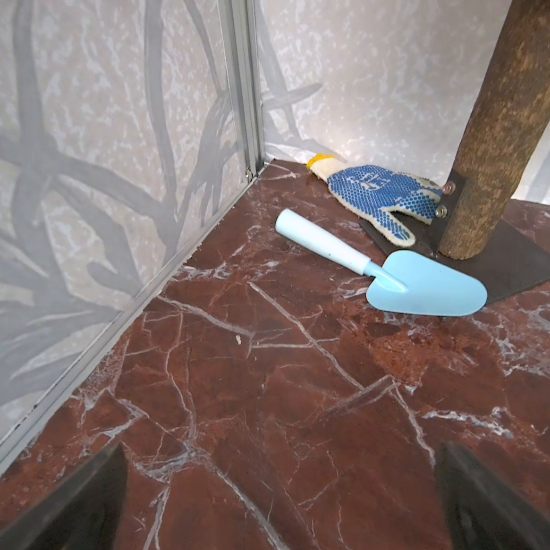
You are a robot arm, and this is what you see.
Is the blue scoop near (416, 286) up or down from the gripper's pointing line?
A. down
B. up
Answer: A.
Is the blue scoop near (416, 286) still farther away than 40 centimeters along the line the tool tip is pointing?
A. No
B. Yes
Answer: A.
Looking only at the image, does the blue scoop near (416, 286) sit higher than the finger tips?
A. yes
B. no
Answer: A.
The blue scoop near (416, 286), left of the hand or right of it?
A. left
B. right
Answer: B.
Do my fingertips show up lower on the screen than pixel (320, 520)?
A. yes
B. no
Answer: B.
